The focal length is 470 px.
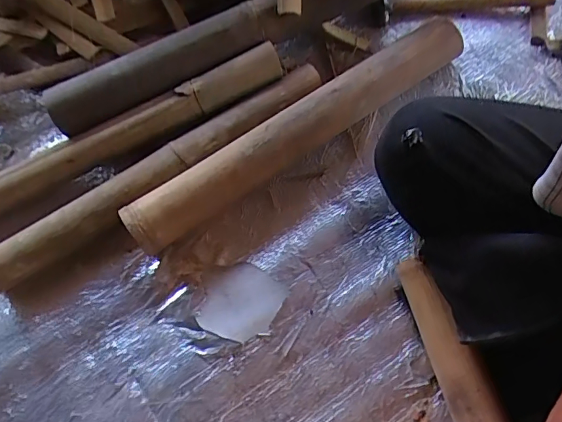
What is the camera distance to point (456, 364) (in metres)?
0.53

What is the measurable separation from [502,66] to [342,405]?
53.4 cm

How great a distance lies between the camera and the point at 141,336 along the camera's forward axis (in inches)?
23.62

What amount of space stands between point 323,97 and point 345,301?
0.27m

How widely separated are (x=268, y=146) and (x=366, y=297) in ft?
0.77

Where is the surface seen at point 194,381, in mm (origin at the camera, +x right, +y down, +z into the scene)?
(-106, 208, 569)

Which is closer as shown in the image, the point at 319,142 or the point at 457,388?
the point at 457,388

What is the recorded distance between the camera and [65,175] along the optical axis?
64.2 centimetres

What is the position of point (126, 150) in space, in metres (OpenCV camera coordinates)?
(-0.214, -0.084, 0.647)

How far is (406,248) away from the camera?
629 millimetres

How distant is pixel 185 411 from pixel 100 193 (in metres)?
0.29

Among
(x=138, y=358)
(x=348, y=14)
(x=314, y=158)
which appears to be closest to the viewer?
(x=138, y=358)

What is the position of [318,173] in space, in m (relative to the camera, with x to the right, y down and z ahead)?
(0.052, -0.052, 0.651)

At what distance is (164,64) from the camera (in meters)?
0.59

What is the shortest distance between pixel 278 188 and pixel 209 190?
0.10 meters

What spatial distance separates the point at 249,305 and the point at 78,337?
0.735 feet

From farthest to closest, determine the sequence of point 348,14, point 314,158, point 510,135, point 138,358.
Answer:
point 348,14, point 314,158, point 138,358, point 510,135

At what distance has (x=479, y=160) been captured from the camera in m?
0.48

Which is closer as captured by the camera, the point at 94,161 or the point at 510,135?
the point at 510,135

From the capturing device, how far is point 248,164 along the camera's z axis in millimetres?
605

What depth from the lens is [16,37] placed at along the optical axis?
0.69m

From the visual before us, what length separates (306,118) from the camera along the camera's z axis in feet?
1.99
